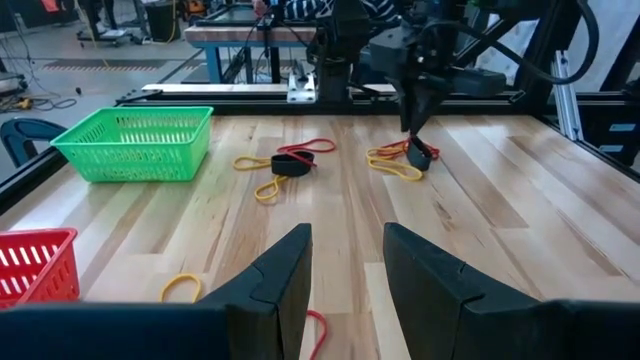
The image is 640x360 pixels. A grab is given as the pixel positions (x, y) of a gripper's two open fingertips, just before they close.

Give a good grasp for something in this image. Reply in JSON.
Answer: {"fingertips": [[263, 174], [322, 162]]}

